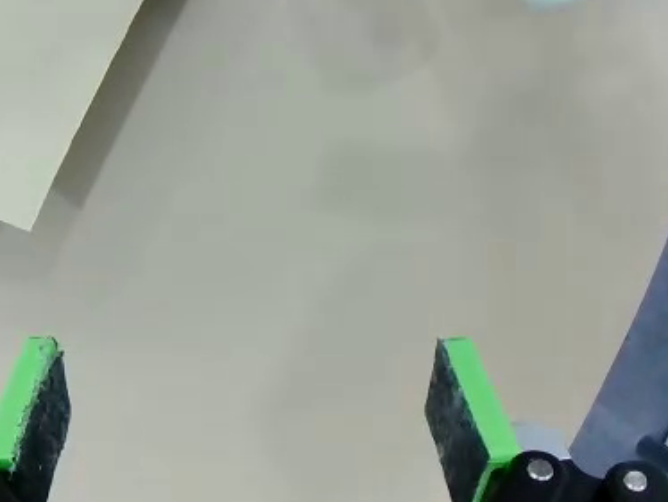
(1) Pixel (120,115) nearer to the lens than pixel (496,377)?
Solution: Yep.
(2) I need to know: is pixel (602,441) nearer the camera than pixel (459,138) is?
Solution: Nope.
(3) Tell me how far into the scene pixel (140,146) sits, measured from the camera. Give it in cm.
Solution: 33.6 centimetres.
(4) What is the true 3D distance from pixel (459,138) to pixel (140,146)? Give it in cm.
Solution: 18.0 centimetres.
